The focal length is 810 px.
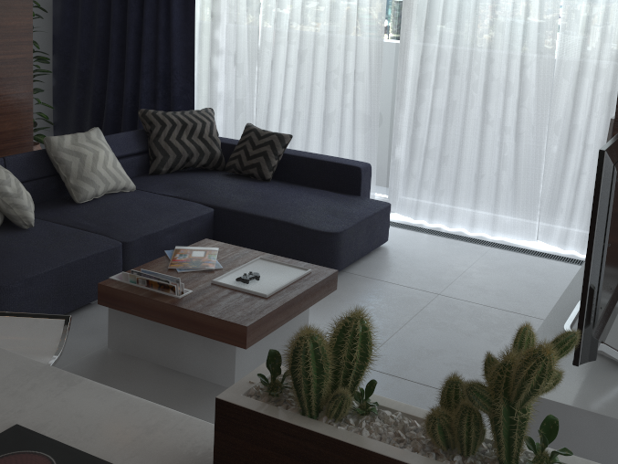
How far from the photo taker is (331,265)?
4.84 meters

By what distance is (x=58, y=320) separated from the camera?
2.49 m

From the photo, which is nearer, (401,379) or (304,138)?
(401,379)

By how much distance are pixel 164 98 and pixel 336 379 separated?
5782 mm

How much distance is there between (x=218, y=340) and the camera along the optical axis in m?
3.45

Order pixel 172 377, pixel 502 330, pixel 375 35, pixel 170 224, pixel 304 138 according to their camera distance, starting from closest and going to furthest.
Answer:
1. pixel 172 377
2. pixel 502 330
3. pixel 170 224
4. pixel 375 35
5. pixel 304 138

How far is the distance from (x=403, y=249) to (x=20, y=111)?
298 centimetres

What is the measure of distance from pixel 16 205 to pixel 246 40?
9.00 ft

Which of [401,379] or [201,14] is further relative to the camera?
[201,14]

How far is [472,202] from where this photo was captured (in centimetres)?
580

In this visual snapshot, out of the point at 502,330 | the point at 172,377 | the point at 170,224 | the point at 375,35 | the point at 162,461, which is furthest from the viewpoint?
the point at 375,35

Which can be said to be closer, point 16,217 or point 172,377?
point 172,377

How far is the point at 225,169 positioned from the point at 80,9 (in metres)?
2.46

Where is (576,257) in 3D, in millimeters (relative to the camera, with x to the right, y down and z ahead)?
(1825, 173, 5483)

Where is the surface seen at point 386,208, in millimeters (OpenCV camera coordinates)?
(515, -155, 5352)

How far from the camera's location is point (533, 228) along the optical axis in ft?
18.5

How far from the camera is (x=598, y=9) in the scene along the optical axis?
5.06 m

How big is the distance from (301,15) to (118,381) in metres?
3.50

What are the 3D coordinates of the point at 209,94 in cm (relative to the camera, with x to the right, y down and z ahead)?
(-84, -116, 676)

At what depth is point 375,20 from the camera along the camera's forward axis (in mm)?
5893

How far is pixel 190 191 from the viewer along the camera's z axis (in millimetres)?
5363

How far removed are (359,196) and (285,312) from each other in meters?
2.04

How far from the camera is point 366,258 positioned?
5.24 m
